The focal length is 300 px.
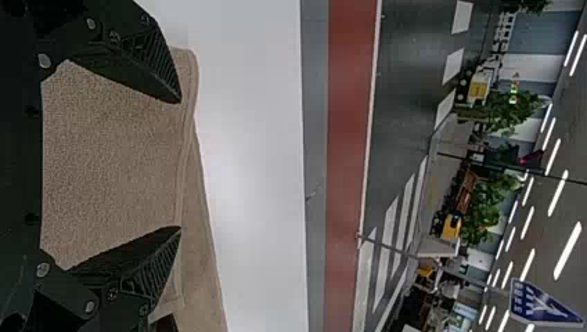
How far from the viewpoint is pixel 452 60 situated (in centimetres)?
602.6

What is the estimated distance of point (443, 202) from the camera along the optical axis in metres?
9.072

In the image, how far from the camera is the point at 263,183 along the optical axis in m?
0.472

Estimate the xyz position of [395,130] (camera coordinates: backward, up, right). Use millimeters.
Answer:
(-3863, 440, 1310)

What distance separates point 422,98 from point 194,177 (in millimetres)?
4972

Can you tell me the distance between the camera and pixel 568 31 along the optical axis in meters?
10.314

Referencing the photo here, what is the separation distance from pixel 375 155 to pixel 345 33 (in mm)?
1581

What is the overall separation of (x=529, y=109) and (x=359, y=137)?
728.8 centimetres

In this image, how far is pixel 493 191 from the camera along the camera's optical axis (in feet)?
31.672

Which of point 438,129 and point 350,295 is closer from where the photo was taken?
point 350,295

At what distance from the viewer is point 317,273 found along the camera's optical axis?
282.1 cm

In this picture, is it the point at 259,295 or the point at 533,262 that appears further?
the point at 533,262

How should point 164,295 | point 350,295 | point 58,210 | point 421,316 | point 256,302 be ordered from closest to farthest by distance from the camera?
point 58,210 → point 164,295 → point 256,302 → point 350,295 → point 421,316

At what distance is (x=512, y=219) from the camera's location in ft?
31.203

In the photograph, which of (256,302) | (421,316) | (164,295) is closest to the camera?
(164,295)

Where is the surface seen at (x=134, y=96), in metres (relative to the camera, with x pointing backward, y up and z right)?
(-0.268, 0.062, -0.142)

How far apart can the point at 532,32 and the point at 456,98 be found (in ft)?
21.135

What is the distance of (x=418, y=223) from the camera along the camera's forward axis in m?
6.682

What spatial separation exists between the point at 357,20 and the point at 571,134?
7808mm

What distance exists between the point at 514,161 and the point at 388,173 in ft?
10.682

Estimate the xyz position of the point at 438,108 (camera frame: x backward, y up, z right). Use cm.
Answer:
(-596.8, 112.6, 289.0)

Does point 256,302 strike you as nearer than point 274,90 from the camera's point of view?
No

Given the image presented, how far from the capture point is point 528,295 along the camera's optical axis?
2640mm
